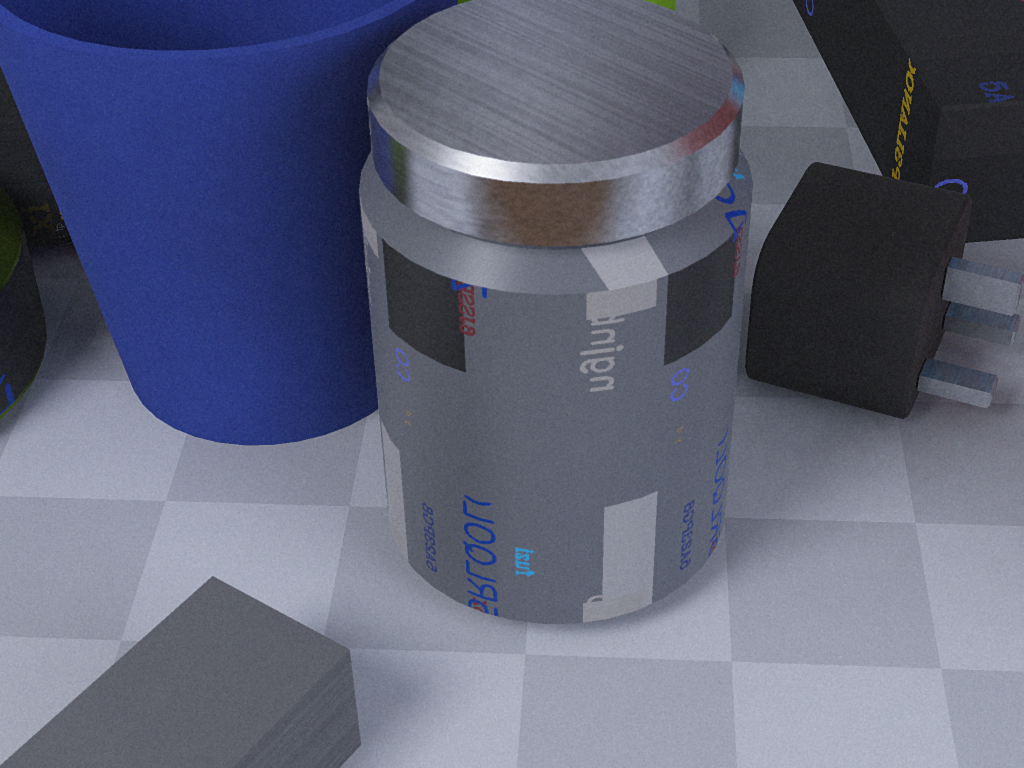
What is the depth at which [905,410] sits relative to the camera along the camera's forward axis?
1.121 feet

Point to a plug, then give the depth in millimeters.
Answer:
[874, 294], 329 millimeters

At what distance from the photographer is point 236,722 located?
10.27 inches

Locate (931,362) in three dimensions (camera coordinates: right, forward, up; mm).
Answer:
(86, 347, 4)

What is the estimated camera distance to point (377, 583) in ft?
1.04

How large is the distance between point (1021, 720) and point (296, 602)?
0.13m

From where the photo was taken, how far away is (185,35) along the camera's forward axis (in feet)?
1.18

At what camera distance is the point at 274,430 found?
1.129 ft

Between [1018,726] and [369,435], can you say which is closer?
[1018,726]

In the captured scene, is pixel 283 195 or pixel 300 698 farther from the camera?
pixel 283 195

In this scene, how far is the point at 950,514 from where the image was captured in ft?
1.07

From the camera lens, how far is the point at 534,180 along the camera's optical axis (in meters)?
0.24

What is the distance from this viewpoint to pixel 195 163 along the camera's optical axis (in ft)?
0.96

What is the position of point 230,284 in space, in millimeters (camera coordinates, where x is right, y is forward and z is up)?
(-52, 313, 18)

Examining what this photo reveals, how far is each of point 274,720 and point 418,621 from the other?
0.172ft

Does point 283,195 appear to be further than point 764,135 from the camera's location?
No

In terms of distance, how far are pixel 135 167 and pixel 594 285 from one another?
9.1 centimetres

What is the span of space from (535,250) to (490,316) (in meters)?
0.01
